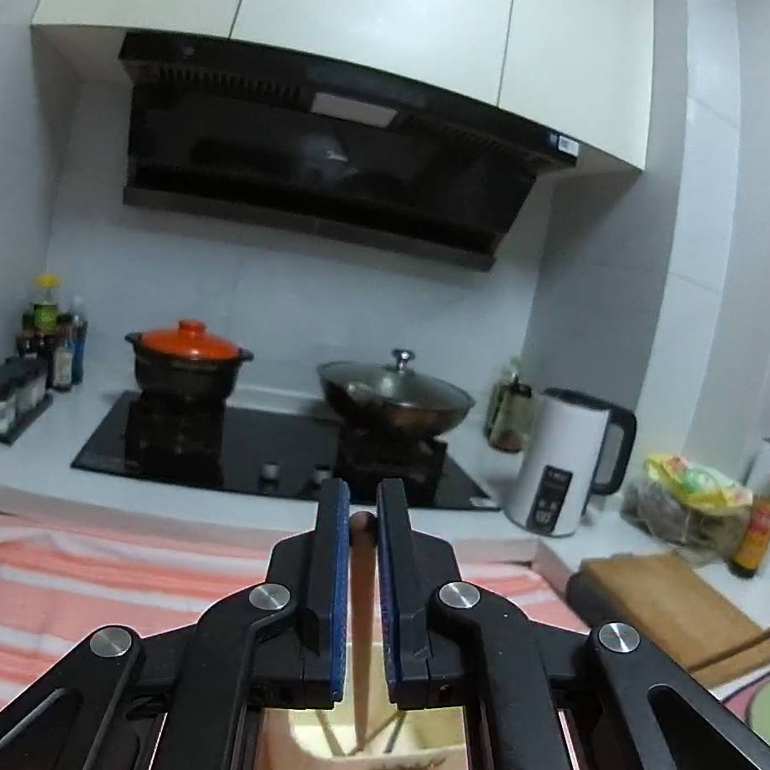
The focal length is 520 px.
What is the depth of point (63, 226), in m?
1.067
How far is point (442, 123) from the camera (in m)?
0.871
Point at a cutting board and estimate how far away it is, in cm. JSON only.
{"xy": [656, 592], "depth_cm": 61.7}
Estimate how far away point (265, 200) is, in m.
1.069
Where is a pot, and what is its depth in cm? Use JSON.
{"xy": [396, 400], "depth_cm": 90.3}
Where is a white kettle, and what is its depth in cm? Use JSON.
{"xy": [554, 487], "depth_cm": 80.8}
